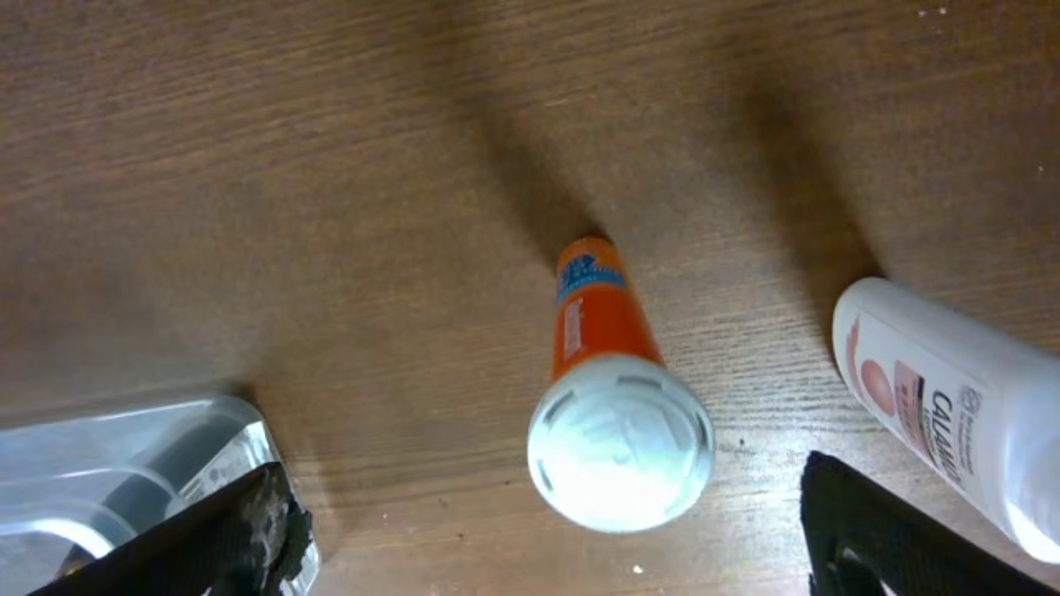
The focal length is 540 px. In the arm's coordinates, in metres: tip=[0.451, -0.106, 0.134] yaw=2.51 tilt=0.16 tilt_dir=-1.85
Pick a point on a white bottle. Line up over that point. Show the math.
White bottle: pixel (958, 386)
Going straight down, the gripper lands at: (525, 479)
Offset right in the picture ≈ 0.119 m
Offset up in the picture ≈ -0.006 m (measured parallel to the ground, though from here the point appears above the landing spot)
Picture right, in the arm's axes = (cos(yaw), sin(yaw)) = (cos(2.51), sin(2.51)) = (-0.807, 0.590)
Picture up, in the arm's axes = (-sin(yaw), cos(yaw)) = (-0.590, -0.807)
Move = offset right × picture right + offset up × picture up = 0.119 × (-0.807, 0.590) + (-0.006) × (-0.590, -0.807) = (-0.092, 0.075) m
New position = tip + move = (0.451, -0.106) + (-0.092, 0.075) = (0.359, -0.031) m
Length of the move = √((-0.092)² + 0.075²) = 0.119 m
Already lined up (within 0.02 m)? 0.119 ≥ 0.02, so no
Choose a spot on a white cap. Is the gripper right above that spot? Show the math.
White cap: pixel (620, 446)
Going straight down, the gripper lands at: (525, 479)
Offset right in the picture ≈ 0.016 m
Offset up in the picture ≈ 0.008 m
Picture right, in the arm's axes = (cos(yaw), sin(yaw)) = (cos(2.51), sin(2.51)) = (-0.807, 0.590)
Picture up, in the arm's axes = (-sin(yaw), cos(yaw)) = (-0.590, -0.807)
Move = offset right × picture right + offset up × picture up = 0.016 × (-0.807, 0.590) + 0.008 × (-0.590, -0.807) = (-0.018, 0.003) m
New position = tip + move = (0.451, -0.106) + (-0.018, 0.003) = (0.433, -0.103) m
Length of the move = √((-0.018)² + 0.003²) = 0.018 m
Lined up (within 0.02 m)? 0.018 < 0.02, so yes
